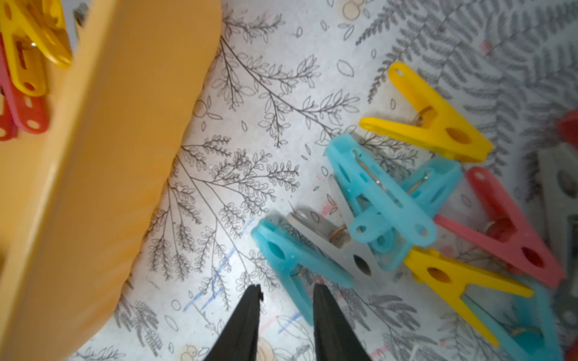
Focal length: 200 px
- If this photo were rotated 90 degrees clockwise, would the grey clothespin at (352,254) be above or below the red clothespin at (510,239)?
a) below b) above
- b
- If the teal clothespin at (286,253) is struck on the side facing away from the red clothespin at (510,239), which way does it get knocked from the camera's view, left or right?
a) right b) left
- a
